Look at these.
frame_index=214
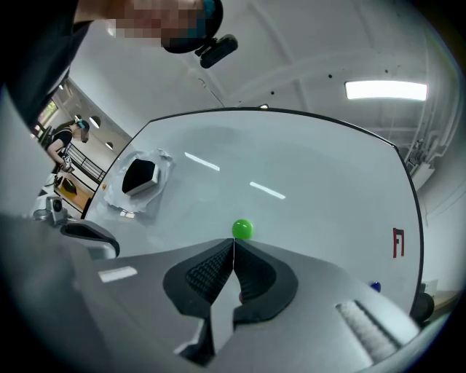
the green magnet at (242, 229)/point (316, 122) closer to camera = green magnet at (242, 229)
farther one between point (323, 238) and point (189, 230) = point (189, 230)
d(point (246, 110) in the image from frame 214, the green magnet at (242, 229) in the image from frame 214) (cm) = 35.8
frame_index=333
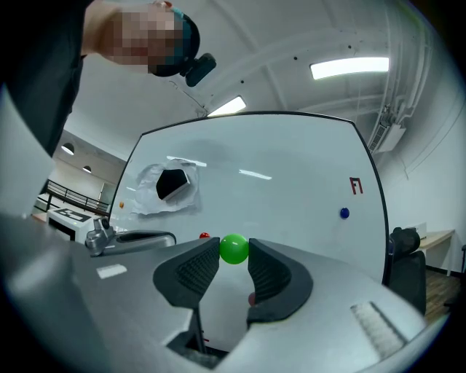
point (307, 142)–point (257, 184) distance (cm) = 23.8
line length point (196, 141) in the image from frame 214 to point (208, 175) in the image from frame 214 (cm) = 13.6
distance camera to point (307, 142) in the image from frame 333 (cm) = 32.4
